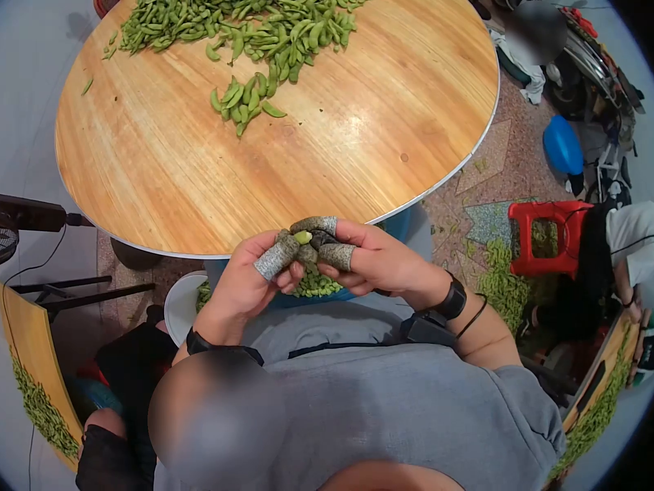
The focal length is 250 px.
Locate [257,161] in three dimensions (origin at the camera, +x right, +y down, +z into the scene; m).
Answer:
(-0.092, -0.112, 0.313)

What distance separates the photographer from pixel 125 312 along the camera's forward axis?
103.1 centimetres

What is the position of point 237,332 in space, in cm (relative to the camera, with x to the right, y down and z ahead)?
(-10.4, 10.4, 27.1)

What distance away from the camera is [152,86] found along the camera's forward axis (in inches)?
12.05

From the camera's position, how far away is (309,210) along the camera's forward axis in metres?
0.316

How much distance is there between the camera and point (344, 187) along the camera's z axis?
0.320 metres

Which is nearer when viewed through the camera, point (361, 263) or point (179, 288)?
point (361, 263)

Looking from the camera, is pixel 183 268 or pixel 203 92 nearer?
pixel 203 92

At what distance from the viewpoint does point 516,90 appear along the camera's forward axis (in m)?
1.147

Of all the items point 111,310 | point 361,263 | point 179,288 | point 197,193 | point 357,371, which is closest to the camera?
point 357,371

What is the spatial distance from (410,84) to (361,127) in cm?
12.8

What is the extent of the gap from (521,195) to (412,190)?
4.338ft

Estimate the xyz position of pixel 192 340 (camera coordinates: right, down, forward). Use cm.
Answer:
(-15.8, 11.6, 25.4)

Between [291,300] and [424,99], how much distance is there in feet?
1.431

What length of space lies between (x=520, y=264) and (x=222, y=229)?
1394 mm

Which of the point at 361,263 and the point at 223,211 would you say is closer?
the point at 361,263

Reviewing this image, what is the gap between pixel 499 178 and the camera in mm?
1121

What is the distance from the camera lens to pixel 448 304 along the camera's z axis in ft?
0.868

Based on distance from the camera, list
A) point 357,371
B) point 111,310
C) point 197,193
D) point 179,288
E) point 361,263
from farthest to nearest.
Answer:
point 111,310 → point 179,288 → point 197,193 → point 361,263 → point 357,371

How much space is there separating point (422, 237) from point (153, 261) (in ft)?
3.855

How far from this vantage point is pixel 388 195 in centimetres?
32.1

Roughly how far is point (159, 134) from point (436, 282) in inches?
17.46

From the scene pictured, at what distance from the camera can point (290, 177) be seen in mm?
315
